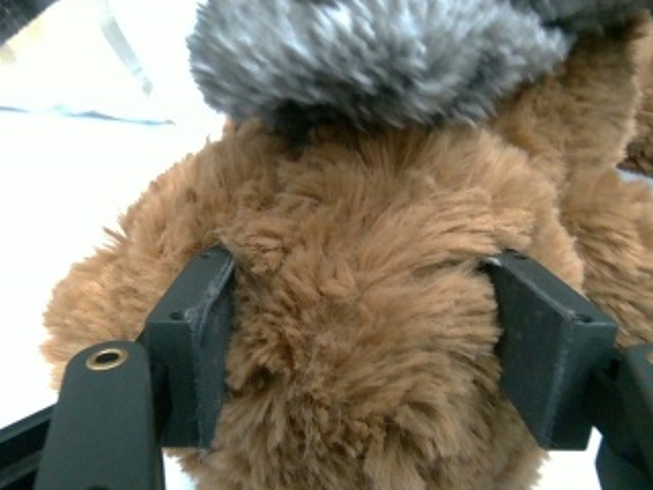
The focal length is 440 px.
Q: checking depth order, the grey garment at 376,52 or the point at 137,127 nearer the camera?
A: The grey garment at 376,52.
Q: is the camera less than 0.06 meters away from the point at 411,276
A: No.
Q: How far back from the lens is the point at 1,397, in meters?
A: Around 0.204 meters.
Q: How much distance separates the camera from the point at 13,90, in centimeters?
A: Around 35.2 centimeters.
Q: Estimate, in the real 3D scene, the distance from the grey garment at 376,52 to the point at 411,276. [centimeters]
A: Around 4.3 centimeters.
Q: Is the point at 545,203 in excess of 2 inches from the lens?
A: Yes.
